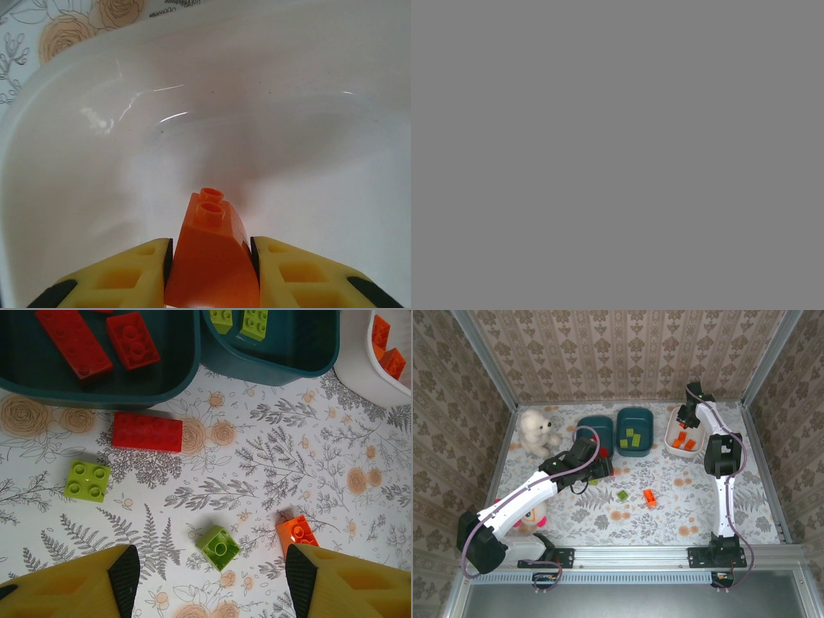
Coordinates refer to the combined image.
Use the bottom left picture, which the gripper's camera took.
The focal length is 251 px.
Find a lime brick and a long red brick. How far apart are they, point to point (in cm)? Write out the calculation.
Lime brick: at (87, 481), depth ≈ 21.0 cm
Long red brick: at (146, 432), depth ≈ 23.1 cm
Offset across the image ≈ 6.3 cm
Depth offset = 23.1 − 21.0 = 2.1 cm
Straight-line distance = √(offset across the image² + depth offset²) = √(6.3² + 2.1²) = 6.6 cm
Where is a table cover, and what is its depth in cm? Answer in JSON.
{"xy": [270, 457], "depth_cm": 30.6}
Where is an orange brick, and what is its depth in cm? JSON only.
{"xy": [296, 533], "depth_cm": 29.1}
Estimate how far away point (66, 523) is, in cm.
21.9
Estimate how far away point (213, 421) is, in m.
0.280
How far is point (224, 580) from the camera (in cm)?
27.1
